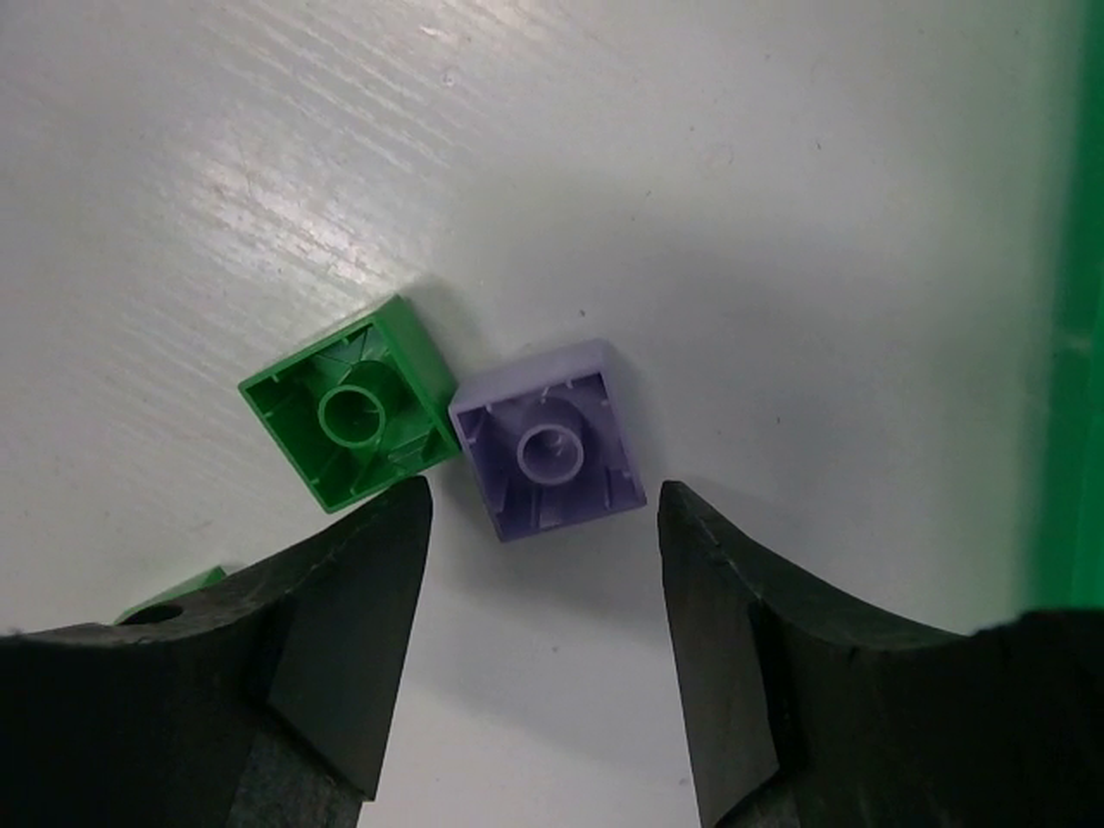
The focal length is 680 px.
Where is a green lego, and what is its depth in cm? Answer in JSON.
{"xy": [354, 406], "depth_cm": 14.4}
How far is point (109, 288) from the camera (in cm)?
14.4
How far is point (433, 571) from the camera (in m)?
0.17
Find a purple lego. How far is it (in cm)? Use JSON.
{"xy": [535, 421], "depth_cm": 13.2}
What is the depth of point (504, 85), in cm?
13.0
